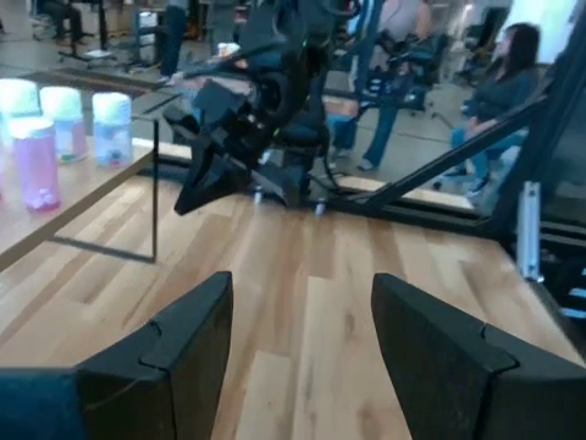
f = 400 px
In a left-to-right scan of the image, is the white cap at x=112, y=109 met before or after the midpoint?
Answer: before
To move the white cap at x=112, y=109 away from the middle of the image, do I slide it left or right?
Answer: left
